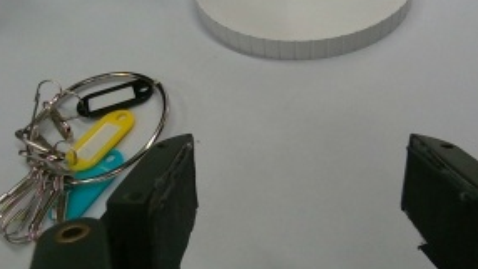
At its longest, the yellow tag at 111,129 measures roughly 1.9 in.
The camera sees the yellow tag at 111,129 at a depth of 8.4 in.
